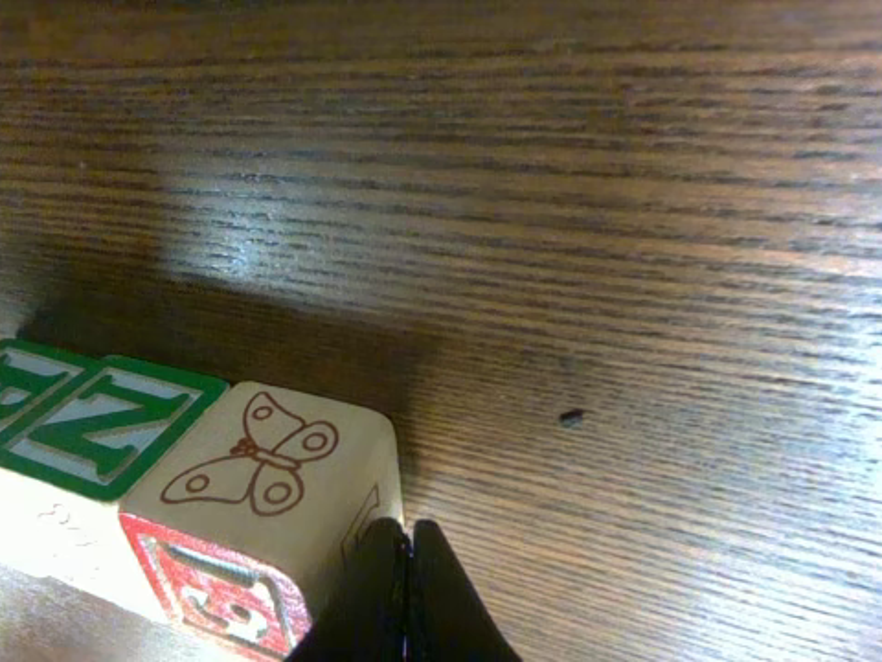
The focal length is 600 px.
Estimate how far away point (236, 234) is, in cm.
8.7
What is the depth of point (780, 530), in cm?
7.8
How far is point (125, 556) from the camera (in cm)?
9.0
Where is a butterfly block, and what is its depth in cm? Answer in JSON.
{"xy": [248, 513], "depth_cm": 8.1}
